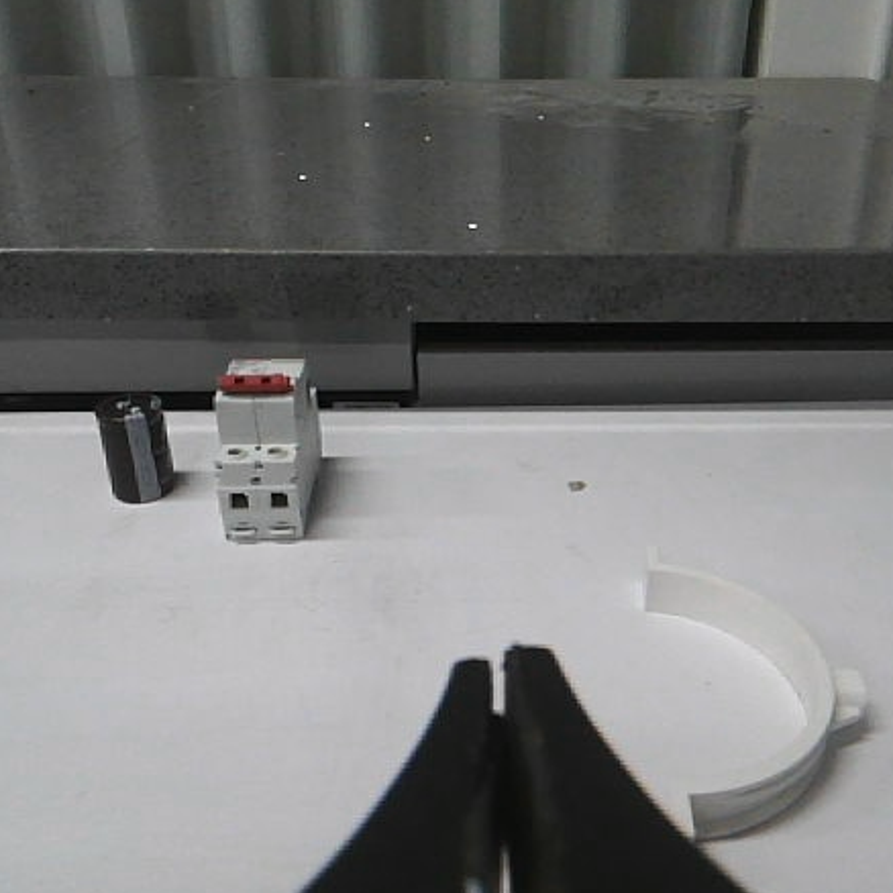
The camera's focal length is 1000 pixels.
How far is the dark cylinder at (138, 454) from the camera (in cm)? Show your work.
Real size ≈ 5.2 cm
Opposite edges: (125, 395), (148, 500)
Size in pixels = √((148 - 125)² + (500 - 395)²) = 107 px
Depth = focal length × real size / size in pixels = 1000 × 5.2 / 107 = 48.6 cm
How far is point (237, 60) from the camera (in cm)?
114.1
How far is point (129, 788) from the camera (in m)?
0.335
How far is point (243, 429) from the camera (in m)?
0.447
